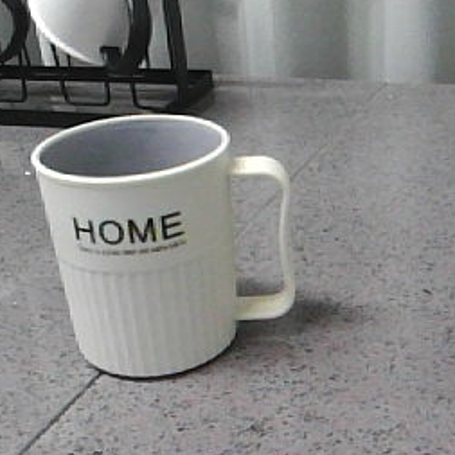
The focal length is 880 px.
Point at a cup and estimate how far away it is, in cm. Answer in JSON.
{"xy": [151, 256], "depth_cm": 36.1}
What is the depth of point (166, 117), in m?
0.402
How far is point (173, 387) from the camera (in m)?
0.388
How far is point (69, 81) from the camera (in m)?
0.819
